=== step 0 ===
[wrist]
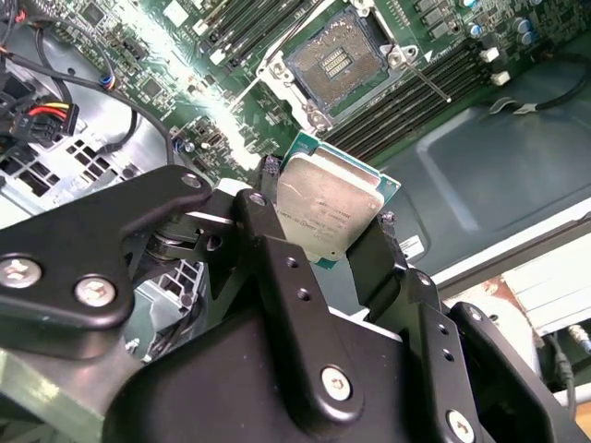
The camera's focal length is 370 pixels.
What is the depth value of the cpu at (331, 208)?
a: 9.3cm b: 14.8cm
b: 14.8cm
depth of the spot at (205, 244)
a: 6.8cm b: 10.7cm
b: 10.7cm
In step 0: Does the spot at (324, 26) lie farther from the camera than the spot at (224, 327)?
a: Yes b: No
a: Yes
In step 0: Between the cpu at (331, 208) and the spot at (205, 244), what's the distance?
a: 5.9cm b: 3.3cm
a: 5.9cm
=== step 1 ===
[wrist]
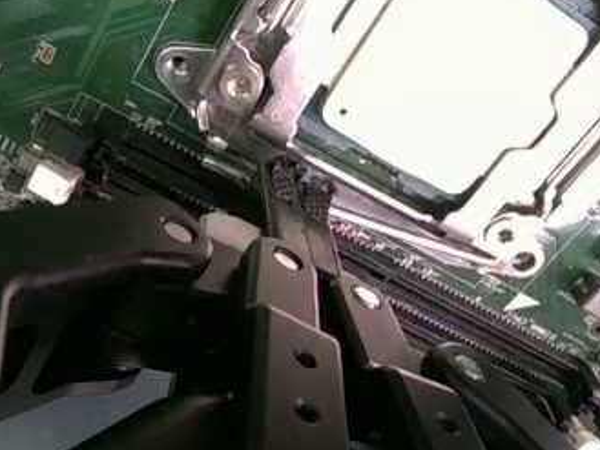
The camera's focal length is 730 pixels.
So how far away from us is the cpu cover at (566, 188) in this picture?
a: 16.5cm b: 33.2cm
a: 16.5cm
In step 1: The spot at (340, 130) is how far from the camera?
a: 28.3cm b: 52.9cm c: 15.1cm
c: 15.1cm
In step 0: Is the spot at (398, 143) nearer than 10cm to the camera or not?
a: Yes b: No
b: No
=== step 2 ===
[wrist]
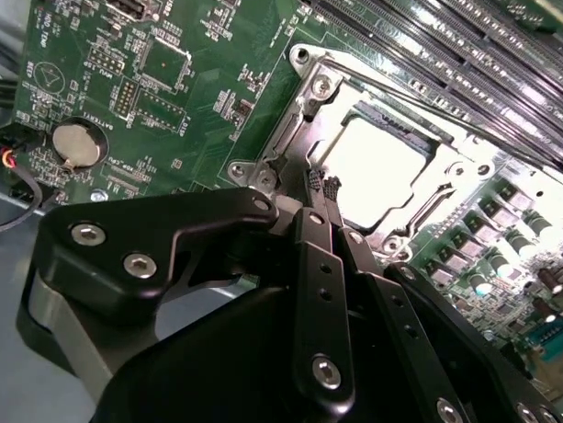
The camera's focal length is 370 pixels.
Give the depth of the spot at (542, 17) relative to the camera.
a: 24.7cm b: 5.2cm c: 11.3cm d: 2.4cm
c: 11.3cm
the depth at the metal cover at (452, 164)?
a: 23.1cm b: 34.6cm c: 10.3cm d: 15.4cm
d: 15.4cm
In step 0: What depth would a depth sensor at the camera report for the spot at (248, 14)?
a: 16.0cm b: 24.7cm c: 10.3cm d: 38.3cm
b: 24.7cm
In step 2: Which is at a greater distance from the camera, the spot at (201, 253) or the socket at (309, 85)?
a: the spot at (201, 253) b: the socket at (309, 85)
b: the socket at (309, 85)
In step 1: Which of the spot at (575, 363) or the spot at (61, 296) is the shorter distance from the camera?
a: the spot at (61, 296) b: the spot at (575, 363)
a: the spot at (61, 296)
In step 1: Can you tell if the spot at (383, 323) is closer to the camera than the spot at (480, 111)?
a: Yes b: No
a: Yes
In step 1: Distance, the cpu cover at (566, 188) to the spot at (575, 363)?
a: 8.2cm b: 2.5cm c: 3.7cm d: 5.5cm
d: 5.5cm
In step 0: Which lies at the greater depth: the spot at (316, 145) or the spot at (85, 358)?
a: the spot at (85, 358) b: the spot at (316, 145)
b: the spot at (316, 145)
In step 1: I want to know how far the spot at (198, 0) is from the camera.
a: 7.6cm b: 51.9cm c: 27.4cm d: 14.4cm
d: 14.4cm
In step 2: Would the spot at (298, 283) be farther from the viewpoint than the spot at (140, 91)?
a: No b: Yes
a: No
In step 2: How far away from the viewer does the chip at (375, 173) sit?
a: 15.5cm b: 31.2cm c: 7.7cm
a: 15.5cm
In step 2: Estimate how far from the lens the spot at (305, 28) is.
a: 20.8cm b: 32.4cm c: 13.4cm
c: 13.4cm
